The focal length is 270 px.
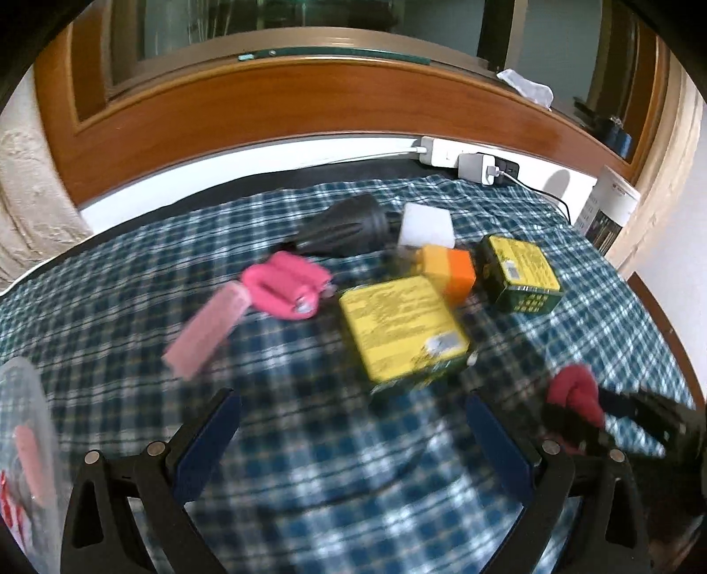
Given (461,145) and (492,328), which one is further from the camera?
(461,145)

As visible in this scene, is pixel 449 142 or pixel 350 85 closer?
pixel 350 85

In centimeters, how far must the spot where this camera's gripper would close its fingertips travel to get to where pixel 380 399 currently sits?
3.0

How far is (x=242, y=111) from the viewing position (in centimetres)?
24.0

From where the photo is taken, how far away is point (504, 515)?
0.353ft

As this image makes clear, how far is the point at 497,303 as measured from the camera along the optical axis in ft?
0.65

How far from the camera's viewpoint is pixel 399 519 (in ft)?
0.36

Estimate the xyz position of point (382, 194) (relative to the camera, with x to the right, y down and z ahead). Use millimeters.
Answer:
(33, -141, 308)

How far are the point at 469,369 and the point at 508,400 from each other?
0.04m

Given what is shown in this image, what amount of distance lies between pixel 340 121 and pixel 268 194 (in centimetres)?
13.9

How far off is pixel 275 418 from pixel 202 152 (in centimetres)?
32.1

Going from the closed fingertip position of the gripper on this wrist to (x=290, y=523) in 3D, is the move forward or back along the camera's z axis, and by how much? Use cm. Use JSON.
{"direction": "back", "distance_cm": 2.5}

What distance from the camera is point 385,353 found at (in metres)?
0.14

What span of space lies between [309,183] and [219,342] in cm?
23.8

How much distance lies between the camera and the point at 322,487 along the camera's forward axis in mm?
121

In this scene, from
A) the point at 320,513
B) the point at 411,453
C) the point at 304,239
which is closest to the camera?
the point at 320,513

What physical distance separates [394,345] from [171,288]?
192 mm

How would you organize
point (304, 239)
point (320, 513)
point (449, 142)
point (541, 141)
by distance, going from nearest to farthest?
point (320, 513)
point (304, 239)
point (449, 142)
point (541, 141)

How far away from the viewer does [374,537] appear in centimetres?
10.4

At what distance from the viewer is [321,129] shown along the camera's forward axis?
0.30 meters

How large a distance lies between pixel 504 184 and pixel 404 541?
451 mm

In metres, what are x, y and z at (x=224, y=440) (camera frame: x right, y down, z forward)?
(-0.050, 0.050, 0.086)

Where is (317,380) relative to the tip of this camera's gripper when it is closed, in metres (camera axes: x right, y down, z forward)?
(-0.023, 0.008, 0.030)

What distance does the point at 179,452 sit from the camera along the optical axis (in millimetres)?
62

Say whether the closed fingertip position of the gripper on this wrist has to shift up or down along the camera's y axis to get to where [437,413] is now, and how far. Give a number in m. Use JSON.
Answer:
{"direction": "down", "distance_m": 0.028}

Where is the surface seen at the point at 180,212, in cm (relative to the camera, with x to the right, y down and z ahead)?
(-21.8, -12.2, 27.1)

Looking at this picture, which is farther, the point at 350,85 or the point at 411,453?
the point at 350,85
